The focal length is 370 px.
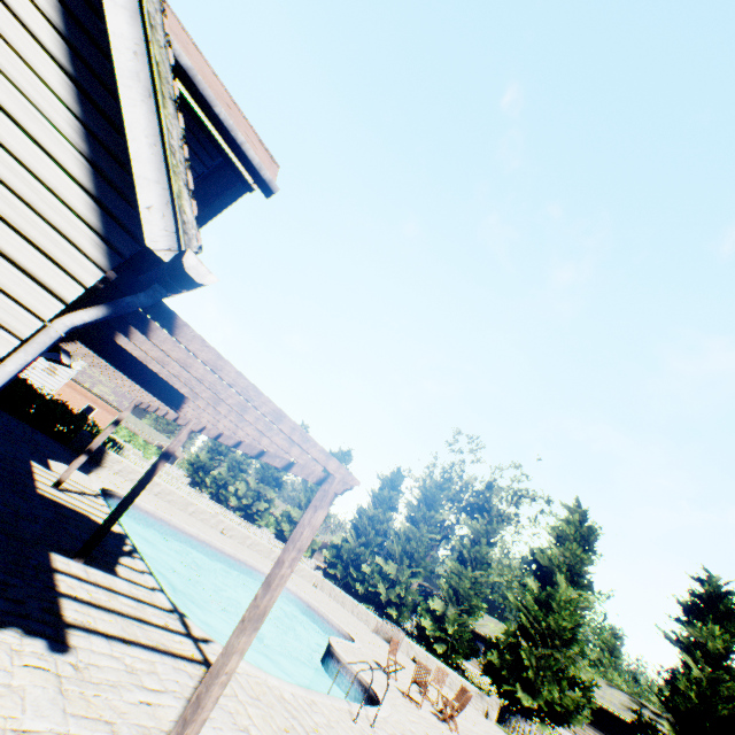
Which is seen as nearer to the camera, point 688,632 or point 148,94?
point 148,94

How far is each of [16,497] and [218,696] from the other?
23.8 feet

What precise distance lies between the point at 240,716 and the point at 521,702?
77.7 feet

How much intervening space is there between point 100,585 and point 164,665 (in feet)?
6.87

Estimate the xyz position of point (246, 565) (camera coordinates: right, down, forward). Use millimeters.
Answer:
(-6491, 10613, 19688)

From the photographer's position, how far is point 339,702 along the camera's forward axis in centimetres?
780

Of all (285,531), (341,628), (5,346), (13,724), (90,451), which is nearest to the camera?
(5,346)

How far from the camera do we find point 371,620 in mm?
24734

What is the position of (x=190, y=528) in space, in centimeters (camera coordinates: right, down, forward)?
(-846, 770, 1753)

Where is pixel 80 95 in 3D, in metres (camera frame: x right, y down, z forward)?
(-1.95, -1.85, 2.50)

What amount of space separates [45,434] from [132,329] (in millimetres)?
19009

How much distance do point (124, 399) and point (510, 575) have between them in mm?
71535

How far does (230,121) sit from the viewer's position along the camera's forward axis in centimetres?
412

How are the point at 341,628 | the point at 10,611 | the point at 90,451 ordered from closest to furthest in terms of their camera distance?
the point at 10,611 → the point at 90,451 → the point at 341,628

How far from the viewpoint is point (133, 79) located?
7.77ft

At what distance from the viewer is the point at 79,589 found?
567 centimetres

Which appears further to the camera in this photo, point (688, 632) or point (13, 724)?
point (688, 632)

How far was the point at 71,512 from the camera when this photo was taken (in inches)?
353

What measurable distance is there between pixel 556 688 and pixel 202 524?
21.8 m

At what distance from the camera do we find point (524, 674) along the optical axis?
65.7 ft

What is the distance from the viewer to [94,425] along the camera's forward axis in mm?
21625

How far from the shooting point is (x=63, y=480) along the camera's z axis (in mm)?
10102

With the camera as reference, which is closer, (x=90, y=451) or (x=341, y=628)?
(x=90, y=451)
